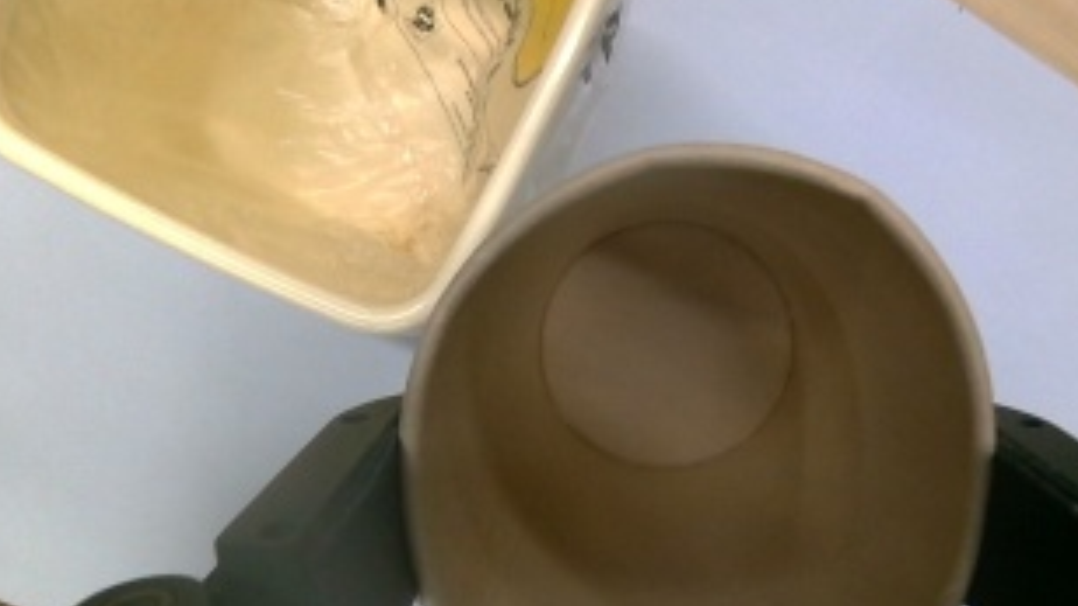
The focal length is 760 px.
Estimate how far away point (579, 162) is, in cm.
37.2
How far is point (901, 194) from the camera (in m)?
0.389
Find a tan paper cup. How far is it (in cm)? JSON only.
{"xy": [698, 429], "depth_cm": 17.6}
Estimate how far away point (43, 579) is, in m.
0.392
